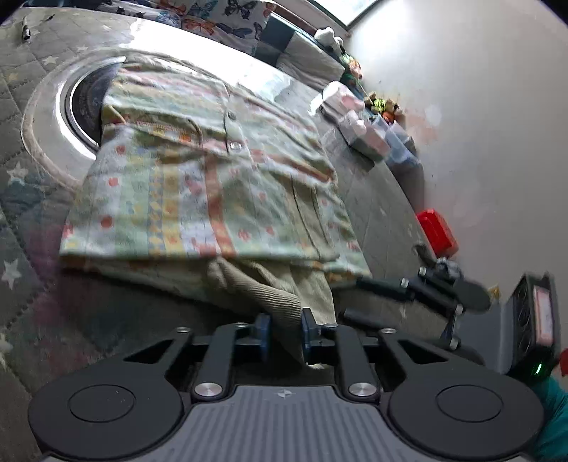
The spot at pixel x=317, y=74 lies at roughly 1816 millimetres from the camera.
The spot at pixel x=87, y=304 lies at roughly 118 millimetres from the camera.
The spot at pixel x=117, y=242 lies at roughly 135 millimetres from the camera.
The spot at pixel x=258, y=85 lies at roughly 429 millimetres from the camera.
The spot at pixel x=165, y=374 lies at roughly 64 millimetres from the camera.
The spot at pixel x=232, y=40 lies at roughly 1357 millimetres from the camera.
